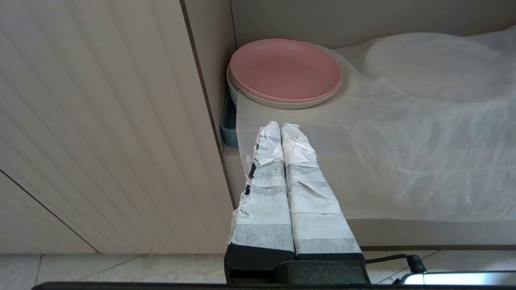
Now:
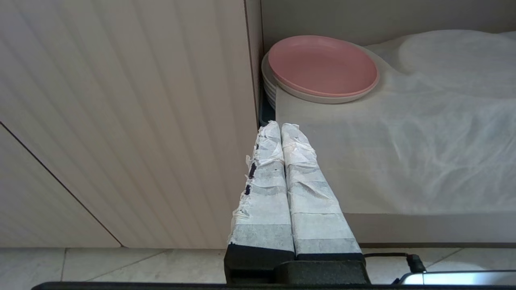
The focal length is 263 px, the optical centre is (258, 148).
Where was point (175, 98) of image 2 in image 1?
[127, 107]
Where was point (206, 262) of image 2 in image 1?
[182, 267]
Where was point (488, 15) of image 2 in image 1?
[458, 19]
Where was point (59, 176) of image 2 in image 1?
[22, 184]
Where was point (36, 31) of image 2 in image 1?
out of view
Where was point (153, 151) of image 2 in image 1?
[113, 159]
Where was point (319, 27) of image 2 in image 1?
[292, 30]
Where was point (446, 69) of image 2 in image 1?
[412, 73]
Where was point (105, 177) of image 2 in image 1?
[69, 184]
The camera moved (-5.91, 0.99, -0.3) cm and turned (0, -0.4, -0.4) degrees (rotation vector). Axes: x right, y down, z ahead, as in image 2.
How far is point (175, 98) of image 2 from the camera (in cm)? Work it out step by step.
Match in image 1: (127, 107)
Lens distortion: small
With the camera's turn undone = (127, 107) rotated by (0, 0.4, 0.4) degrees = (130, 106)
Disparity in x = 130 - 175 = -45 px
Pixels from centre = 130 - 258 = -128 px
Depth = (focal length · move right - pixels from centre · move ahead) / disparity = (263 · (-5.91) - (-128) · (-0.3)) / (-45) = (-1554.33 - 38.4) / (-45) = -1592.73 / (-45) = 35.4 cm
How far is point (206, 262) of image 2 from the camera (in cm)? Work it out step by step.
Match in image 1: (182, 267)
Lens distortion: small
With the camera's turn undone = (182, 267) rotated by (0, 0.4, 0.4) degrees = (183, 266)
Disparity in x = 183 - 206 = -23 px
Pixels from centre = 183 - 258 = -75 px
Depth = (focal length · move right - pixels from centre · move ahead) / disparity = (263 · (-5.91) - (-75) · (-0.3)) / (-23) = (-1554.33 - 22.5) / (-23) = -1576.83 / (-23) = 68.6 cm
